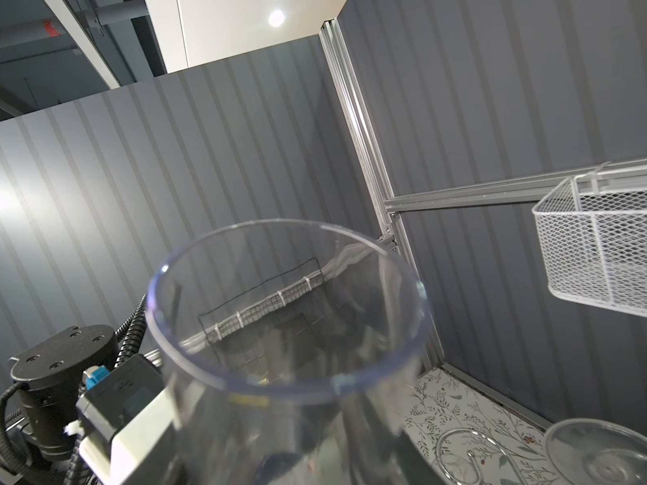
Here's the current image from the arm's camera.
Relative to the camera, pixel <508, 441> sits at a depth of 24 in.
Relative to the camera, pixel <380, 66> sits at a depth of 25 in.
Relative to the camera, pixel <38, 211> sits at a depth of 19 in.
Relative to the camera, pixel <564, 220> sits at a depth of 14 in.
